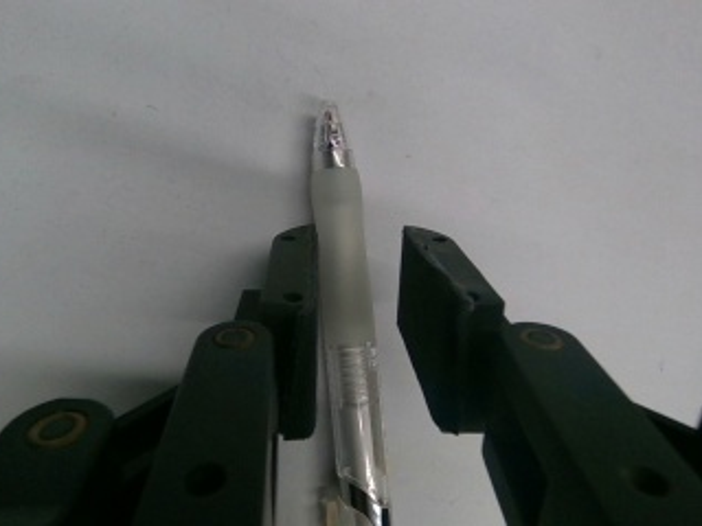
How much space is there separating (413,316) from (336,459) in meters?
0.04

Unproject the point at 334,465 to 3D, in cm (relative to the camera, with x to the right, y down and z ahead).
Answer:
(-0.4, 4.9, 11.4)

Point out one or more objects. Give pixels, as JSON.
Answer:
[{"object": "clear-barrelled pen", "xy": [341, 272]}]

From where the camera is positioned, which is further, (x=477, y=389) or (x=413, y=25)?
(x=413, y=25)

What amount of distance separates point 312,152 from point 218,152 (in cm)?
2.2

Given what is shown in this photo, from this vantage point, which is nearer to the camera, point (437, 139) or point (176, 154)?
point (176, 154)

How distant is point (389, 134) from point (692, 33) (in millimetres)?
135

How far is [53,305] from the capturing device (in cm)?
9.0

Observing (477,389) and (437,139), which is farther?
(437,139)

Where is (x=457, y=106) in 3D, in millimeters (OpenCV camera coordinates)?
(29, -44, 134)

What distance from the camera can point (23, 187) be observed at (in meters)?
0.09

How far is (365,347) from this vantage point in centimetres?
9.5

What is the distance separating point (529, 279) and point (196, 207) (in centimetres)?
9.6

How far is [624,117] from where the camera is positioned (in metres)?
0.16

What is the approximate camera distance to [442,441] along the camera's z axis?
12.7 centimetres

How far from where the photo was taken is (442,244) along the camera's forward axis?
9.4 cm

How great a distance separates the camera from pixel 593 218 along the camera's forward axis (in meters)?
0.15

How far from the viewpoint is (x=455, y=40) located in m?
0.13
